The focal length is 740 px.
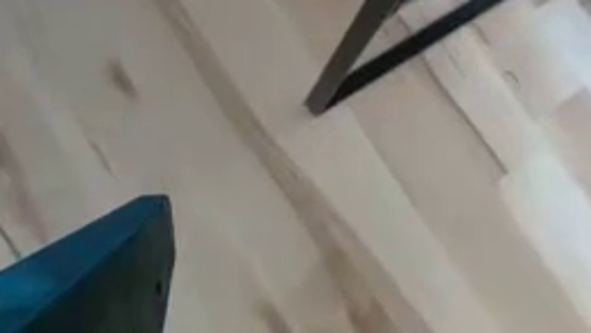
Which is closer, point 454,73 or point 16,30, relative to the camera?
point 16,30

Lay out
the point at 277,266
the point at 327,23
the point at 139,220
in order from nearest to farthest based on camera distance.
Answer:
the point at 139,220 → the point at 277,266 → the point at 327,23

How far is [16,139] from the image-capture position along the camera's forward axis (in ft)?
1.220

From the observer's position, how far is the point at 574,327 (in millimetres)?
392

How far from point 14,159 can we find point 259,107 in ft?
0.395

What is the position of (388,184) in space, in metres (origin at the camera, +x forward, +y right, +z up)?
(0.393, 0.050, -0.009)

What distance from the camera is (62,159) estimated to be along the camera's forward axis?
1.223ft

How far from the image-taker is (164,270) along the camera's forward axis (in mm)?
106

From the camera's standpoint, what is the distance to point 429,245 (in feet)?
1.279

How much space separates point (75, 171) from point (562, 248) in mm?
258

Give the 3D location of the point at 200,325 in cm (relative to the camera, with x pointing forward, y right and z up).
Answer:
(36.6, -4.4, -7.5)

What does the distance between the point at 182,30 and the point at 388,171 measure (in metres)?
0.132

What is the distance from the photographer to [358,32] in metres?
0.286

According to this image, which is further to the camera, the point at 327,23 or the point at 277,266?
the point at 327,23

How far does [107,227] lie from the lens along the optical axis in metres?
0.097

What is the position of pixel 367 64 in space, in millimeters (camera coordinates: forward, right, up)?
(404, 40, 56)

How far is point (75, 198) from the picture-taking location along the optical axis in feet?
1.214

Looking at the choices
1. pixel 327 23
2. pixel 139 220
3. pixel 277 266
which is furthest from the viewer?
pixel 327 23

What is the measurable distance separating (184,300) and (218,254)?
26 mm

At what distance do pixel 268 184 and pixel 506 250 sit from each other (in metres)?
0.133

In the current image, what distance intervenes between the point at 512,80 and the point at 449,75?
0.127ft

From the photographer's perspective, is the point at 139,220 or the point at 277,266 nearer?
the point at 139,220

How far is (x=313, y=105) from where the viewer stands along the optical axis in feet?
1.268
